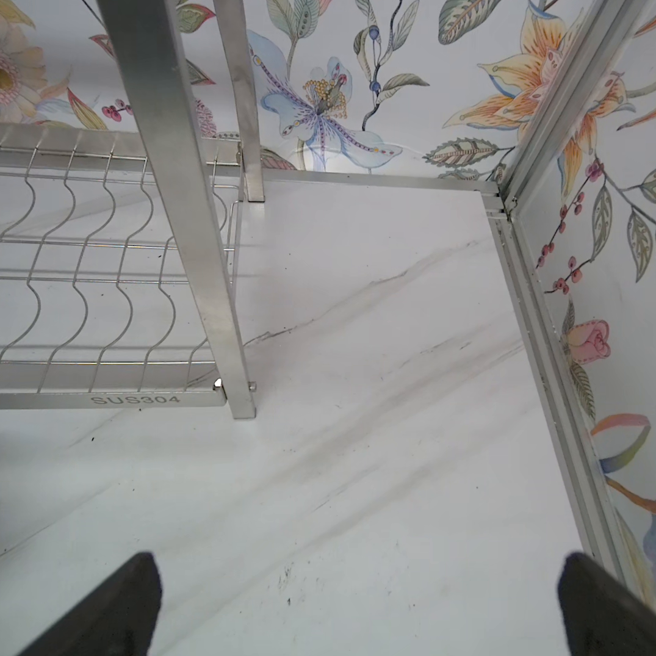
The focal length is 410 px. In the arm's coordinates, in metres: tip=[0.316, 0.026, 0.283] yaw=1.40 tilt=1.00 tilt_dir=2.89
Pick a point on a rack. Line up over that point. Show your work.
Rack: pixel (192, 249)
Going straight down, the gripper lands at: (311, 591)
Offset right in the picture ≈ -0.071 m
Offset up in the picture ≈ 0.134 m
Picture right, in the arm's axes = (cos(yaw), sin(yaw)) = (cos(1.40), sin(1.40)) = (0.170, 0.985)
Picture up, in the arm's axes = (-sin(yaw), cos(yaw)) = (-0.985, 0.170)
Move = offset right × picture right + offset up × picture up = -0.071 × (0.170, 0.985) + 0.134 × (-0.985, 0.170) = (-0.144, -0.047) m
Goal = tip + move = (0.316, 0.026) + (-0.144, -0.047) = (0.172, -0.021) m
Length of the move = √((-0.144)² + (-0.047)²) = 0.151 m
Lined up already (within 0.02 m)? 0.151 ≥ 0.02, so no
